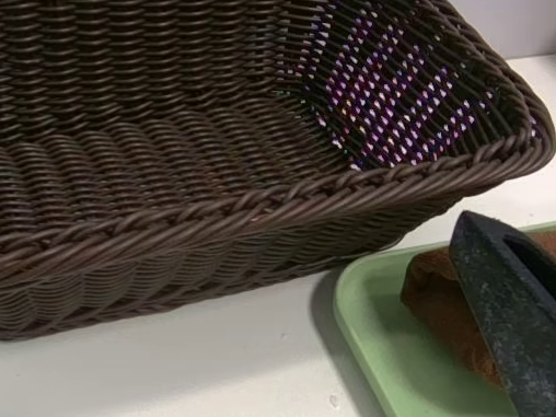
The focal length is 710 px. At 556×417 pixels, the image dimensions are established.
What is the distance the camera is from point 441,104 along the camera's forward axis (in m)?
0.38

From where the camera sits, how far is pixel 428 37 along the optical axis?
38.9cm

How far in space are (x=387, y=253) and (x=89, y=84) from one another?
0.626 feet

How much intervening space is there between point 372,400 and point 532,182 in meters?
0.20

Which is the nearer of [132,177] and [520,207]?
[132,177]

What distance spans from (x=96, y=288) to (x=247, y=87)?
209 mm

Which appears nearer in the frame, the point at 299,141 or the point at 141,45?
the point at 141,45

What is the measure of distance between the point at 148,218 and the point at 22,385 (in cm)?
11.1

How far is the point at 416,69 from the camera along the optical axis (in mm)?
398

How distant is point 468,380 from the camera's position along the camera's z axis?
35.0cm

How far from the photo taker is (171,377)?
32.0cm

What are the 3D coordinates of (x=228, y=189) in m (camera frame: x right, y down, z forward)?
(-0.029, -0.010, 0.398)

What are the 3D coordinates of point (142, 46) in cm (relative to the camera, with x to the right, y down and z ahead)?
(-7.9, -9.3, 40.5)

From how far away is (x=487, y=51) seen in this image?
0.37m

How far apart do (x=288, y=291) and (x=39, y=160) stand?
156 mm

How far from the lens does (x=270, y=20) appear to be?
0.44 m

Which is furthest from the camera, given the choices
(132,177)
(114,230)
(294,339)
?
(132,177)

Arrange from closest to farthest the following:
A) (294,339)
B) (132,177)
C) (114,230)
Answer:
(114,230)
(294,339)
(132,177)

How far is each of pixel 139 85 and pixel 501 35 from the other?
0.906ft

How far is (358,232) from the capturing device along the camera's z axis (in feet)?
1.12

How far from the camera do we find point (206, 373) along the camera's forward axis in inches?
12.80

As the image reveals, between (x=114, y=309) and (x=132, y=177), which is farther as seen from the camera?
(x=132, y=177)

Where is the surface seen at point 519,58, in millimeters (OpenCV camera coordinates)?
(173, -110, 575)
